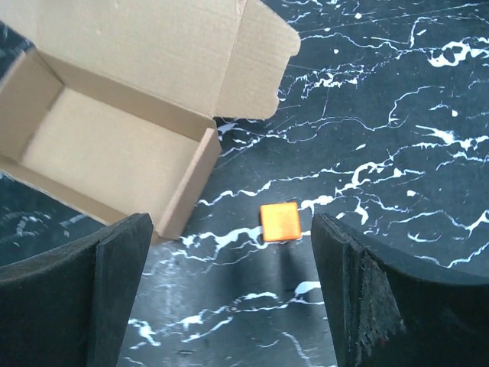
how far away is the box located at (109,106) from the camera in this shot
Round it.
Around 29 centimeters.

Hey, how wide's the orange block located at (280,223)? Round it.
roughly 3 centimeters

